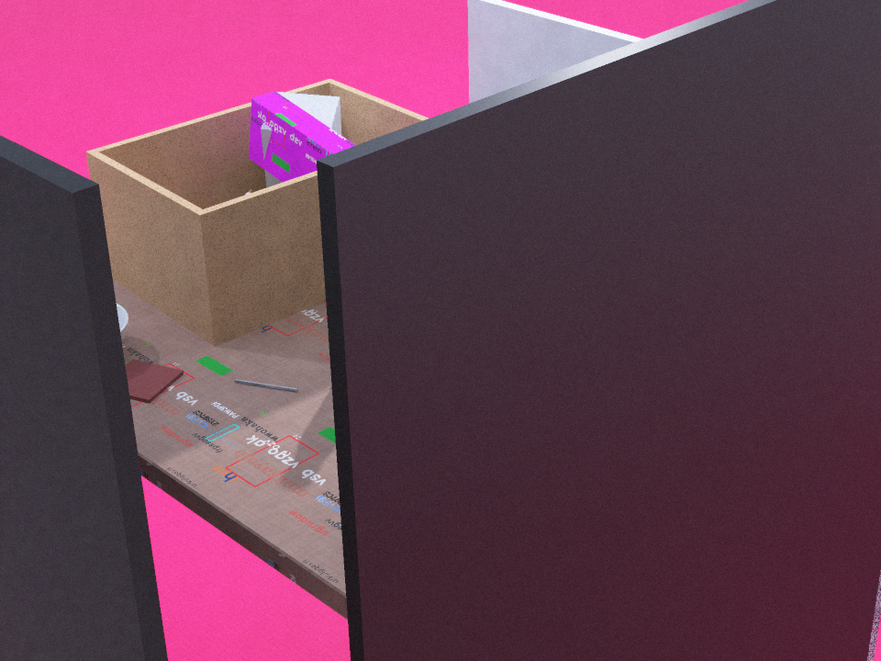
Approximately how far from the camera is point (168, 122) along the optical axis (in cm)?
468.7

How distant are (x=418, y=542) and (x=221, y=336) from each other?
514 millimetres

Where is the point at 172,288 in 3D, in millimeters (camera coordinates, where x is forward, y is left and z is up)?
(1806, 322, 50)

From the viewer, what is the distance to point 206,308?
5.762 ft

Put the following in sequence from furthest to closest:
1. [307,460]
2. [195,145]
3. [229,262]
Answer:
[195,145] → [229,262] → [307,460]

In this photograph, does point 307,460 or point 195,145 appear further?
point 195,145

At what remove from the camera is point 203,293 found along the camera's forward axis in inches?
68.86

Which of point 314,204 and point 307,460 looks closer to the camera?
point 307,460

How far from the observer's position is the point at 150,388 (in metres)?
1.682

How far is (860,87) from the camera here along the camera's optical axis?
1640 mm

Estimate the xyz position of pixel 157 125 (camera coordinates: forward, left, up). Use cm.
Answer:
(466.9, 88.0, 63.8)

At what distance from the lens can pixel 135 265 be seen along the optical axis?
186.6cm

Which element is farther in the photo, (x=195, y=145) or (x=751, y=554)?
(x=195, y=145)

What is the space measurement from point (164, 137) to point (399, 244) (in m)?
0.801

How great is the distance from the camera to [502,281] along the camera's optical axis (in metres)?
1.316

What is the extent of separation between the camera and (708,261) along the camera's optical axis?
1.542m

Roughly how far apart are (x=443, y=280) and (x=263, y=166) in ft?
2.435

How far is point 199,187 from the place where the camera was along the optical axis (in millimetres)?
1984

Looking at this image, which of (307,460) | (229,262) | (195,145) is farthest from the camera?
(195,145)

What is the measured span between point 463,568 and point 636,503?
26.5cm

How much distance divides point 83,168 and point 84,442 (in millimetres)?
3416

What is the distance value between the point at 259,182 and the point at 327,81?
16.9cm

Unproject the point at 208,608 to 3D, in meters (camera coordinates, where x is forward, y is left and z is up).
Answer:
(2.626, 0.405, -0.485)
